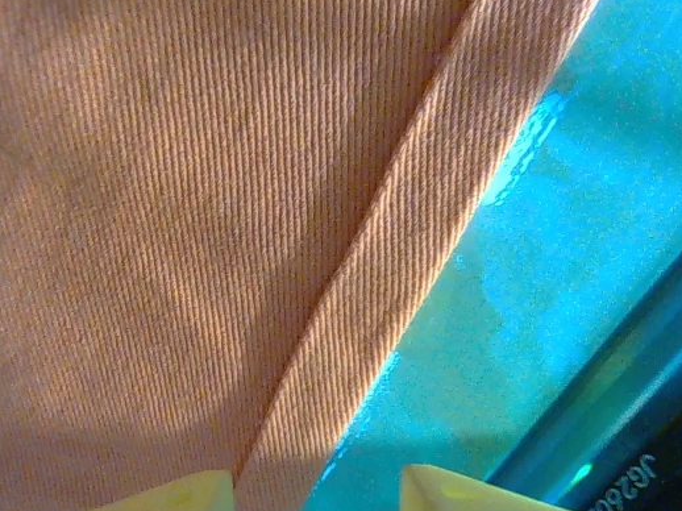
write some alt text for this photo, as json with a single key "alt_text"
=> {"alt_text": "close-up of ribbed orange-brown fabric with a folded edge, lying on a shiny blue surface"}
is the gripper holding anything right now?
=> no, there's nothing between its yellowish fingertips.
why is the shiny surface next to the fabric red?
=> it's blue, not red
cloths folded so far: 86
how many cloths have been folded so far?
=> 86 cloths have been folded so far.
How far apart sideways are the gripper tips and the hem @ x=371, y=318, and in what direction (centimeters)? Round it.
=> right by 1
